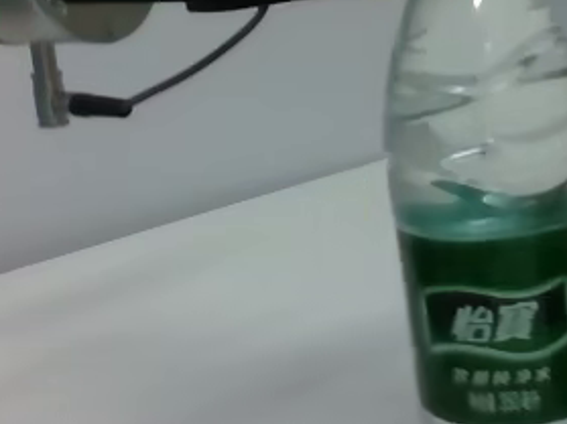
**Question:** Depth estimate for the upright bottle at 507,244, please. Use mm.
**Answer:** Around 336 millimeters

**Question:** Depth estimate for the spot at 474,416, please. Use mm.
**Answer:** Around 355 millimeters

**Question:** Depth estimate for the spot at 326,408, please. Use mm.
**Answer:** Around 527 millimeters

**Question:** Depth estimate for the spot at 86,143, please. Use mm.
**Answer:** Around 858 millimeters

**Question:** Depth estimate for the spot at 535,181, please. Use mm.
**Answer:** Around 335 millimeters

